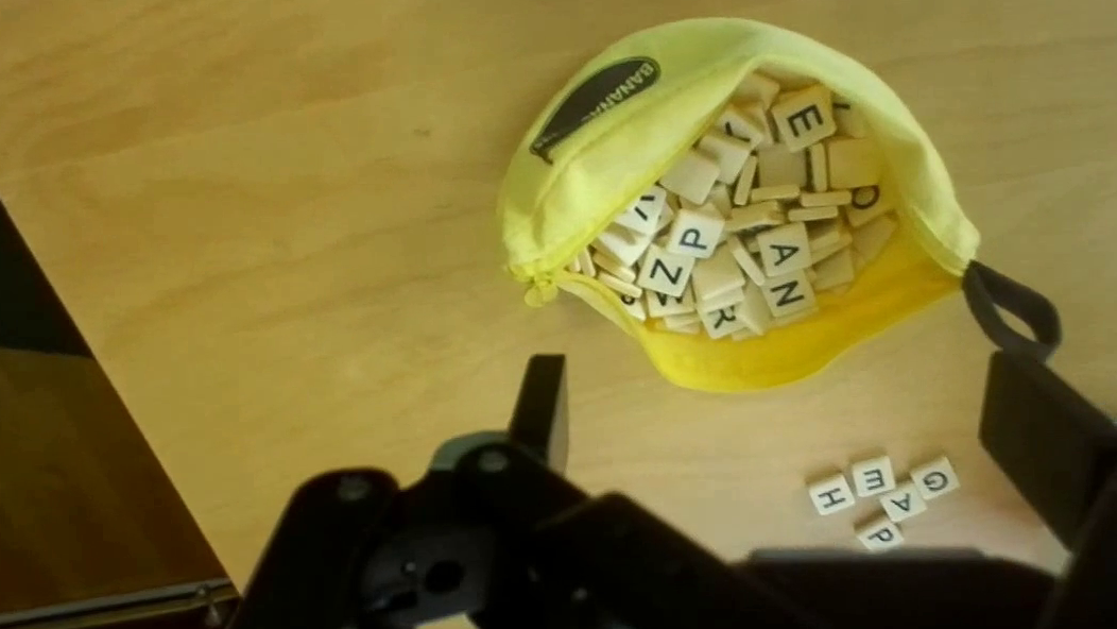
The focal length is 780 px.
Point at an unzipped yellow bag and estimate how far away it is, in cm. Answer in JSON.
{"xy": [578, 182], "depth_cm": 26.4}
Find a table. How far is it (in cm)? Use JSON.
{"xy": [270, 214], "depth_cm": 31.6}
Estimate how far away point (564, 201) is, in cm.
26.6
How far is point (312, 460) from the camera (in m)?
0.372
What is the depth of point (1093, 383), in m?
0.360
